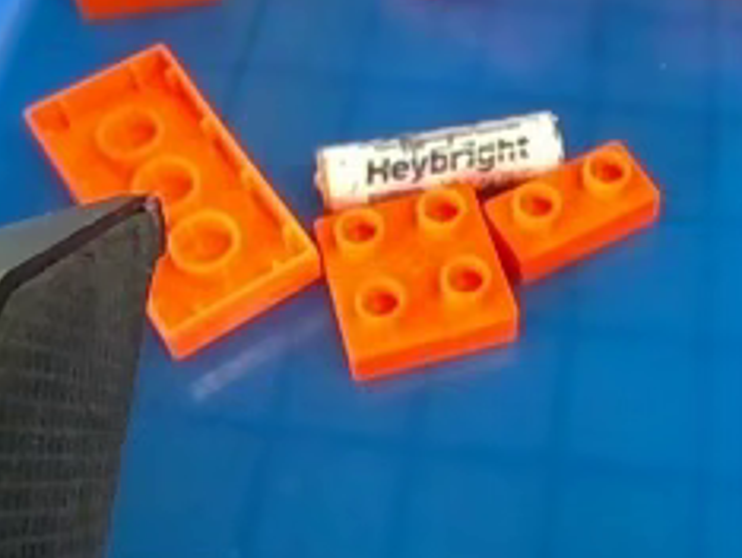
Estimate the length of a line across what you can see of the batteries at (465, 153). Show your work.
Real span ≈ 4.5 cm
Opposite edges: (320, 177), (561, 138)
Span in the image = √((561 − 320)² + (177 − 138)²) = 244 px
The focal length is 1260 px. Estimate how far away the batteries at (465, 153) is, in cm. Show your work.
Depth = focal length × real span ÷ span in the image = 1260 × 4.5 ÷ 244 = 23.2 cm
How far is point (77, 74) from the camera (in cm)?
25.7
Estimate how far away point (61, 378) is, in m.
0.078
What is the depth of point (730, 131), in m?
0.248
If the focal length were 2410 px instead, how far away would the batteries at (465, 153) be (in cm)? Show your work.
Depth = focal length × real span ÷ span in the image = 2410 × 4.5 ÷ 244 = 44.4 cm
